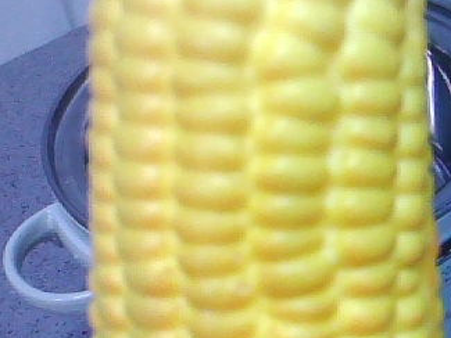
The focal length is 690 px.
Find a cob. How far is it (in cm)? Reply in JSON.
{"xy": [262, 229], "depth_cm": 7.6}
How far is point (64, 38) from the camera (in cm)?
71.2
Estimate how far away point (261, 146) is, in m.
0.075
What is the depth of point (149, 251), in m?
0.079
